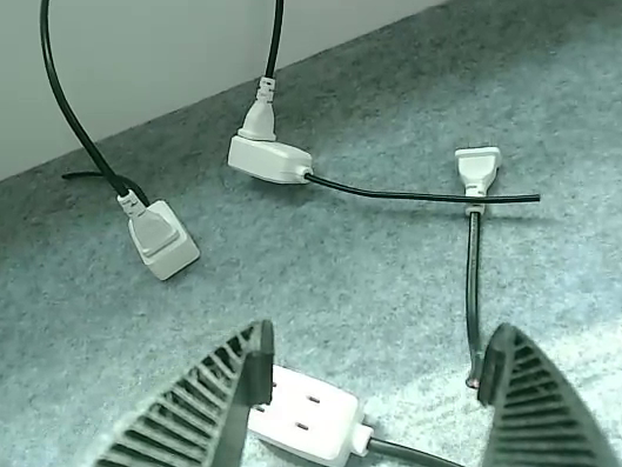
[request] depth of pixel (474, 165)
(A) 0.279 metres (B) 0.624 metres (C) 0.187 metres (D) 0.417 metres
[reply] (A)
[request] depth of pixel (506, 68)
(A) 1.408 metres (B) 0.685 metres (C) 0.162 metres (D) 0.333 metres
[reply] (D)
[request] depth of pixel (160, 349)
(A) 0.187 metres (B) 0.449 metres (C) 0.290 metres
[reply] (C)
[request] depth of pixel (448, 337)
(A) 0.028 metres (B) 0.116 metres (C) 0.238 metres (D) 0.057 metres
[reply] (C)
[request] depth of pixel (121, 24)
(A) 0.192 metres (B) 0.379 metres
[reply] (B)
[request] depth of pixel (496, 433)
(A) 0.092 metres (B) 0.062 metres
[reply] (A)
